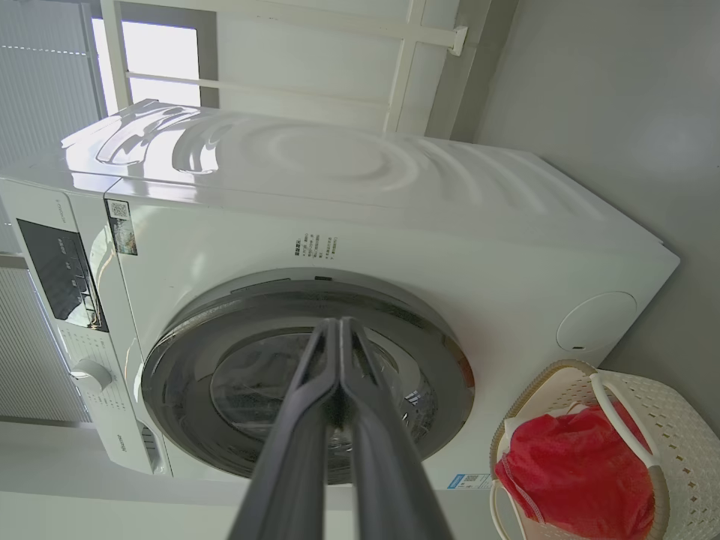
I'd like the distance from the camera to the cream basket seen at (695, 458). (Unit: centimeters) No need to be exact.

~38 centimetres

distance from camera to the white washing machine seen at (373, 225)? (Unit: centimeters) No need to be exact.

~42 centimetres

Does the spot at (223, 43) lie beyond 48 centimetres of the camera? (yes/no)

yes

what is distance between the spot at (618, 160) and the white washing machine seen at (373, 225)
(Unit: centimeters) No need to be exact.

~49 centimetres

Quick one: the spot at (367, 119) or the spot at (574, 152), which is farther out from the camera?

the spot at (367, 119)

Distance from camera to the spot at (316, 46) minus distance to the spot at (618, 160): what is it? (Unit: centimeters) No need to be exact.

~55 centimetres

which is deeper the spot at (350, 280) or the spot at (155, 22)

the spot at (155, 22)

